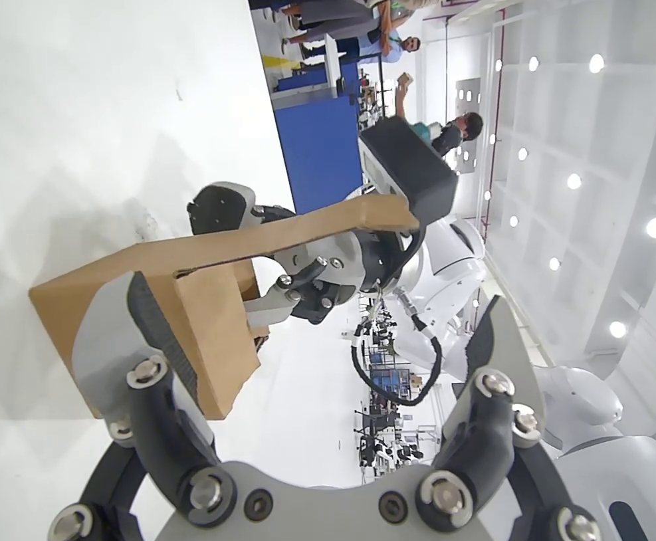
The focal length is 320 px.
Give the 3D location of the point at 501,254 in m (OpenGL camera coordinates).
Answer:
(3.998, 0.360, -7.331)

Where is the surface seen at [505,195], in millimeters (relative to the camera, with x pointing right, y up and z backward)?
(3865, 1643, -6954)

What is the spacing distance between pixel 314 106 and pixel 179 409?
3.731 ft

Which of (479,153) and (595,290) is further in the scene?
(479,153)

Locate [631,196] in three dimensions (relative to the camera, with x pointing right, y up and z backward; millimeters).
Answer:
(4697, 1159, -4764)

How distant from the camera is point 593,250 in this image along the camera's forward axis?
5528mm

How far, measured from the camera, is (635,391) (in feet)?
16.412

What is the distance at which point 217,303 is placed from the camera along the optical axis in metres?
0.162

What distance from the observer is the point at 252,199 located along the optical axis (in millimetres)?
250

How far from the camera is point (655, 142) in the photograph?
4.376m

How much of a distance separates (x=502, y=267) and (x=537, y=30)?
4.596 m

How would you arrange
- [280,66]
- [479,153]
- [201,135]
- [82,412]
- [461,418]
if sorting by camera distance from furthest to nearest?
[479,153], [280,66], [201,135], [82,412], [461,418]

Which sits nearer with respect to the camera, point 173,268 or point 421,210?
point 173,268

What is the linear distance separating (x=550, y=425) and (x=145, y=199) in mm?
671

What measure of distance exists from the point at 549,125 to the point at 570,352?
438.0cm

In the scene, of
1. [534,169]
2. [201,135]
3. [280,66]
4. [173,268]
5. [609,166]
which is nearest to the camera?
[173,268]

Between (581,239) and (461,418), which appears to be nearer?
(461,418)

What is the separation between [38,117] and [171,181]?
0.108 metres

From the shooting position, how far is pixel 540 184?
6.169m

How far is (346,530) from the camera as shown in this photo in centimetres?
5.2

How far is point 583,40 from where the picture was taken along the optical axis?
16.090ft

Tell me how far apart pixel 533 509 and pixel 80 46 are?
0.294 m

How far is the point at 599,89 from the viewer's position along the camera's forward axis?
15.860 feet
